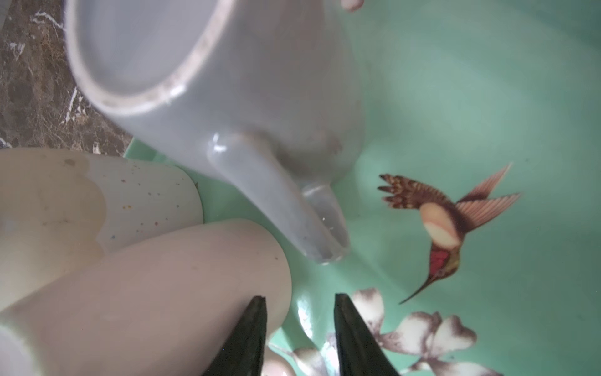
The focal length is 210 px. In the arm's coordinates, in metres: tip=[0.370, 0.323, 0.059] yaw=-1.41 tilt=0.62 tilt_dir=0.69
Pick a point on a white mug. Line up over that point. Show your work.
White mug: pixel (228, 81)
Spot straight below the gripper: (321, 277)
Offset right in the picture ≈ 0.007 m (measured parallel to the ground, though from here the point appears left of the landing spot)
Offset up in the picture ≈ 0.066 m
Picture right, in the arm's axes = (cos(yaw), sin(yaw)) = (cos(-1.41), sin(-1.41)) = (0.160, -0.987)
Picture up, in the arm's axes = (-sin(yaw), cos(yaw)) = (0.987, 0.160)
Move = offset right × picture right + offset up × picture up = 0.007 × (0.160, -0.987) + 0.066 × (0.987, 0.160) = (0.066, 0.004) m
New position = tip + move = (0.370, 0.323) + (0.066, 0.004) = (0.436, 0.327) m
Length of the move = √(0.066² + 0.004²) = 0.066 m
Lined up to begin with (within 0.02 m)? 0.066 ≥ 0.02, so no
